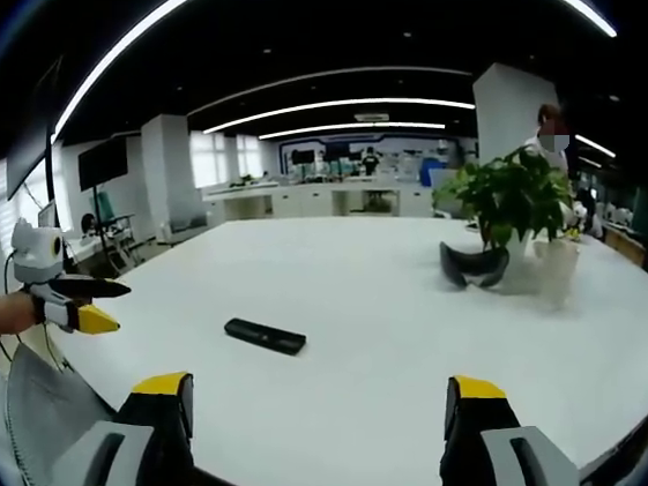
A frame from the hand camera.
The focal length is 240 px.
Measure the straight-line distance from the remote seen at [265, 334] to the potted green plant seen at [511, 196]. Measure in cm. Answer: 55.6 cm
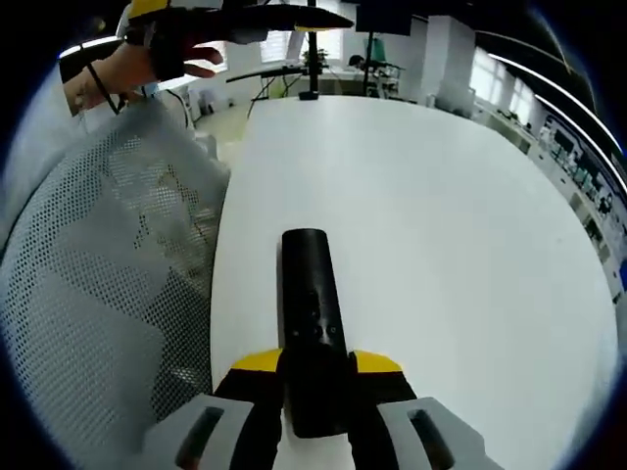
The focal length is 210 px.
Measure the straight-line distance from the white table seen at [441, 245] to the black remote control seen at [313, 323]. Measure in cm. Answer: 15.5 cm
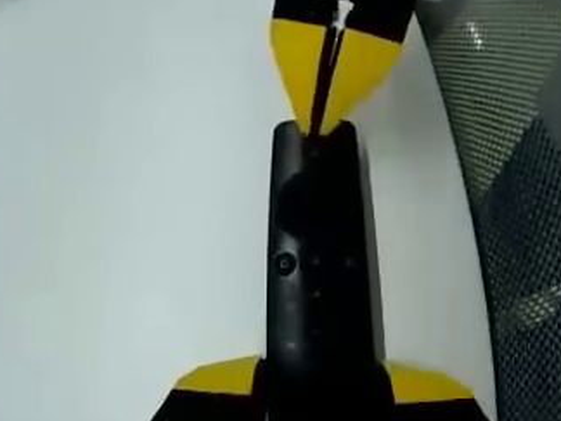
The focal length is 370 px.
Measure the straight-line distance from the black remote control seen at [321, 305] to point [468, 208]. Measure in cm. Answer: 9.3 cm
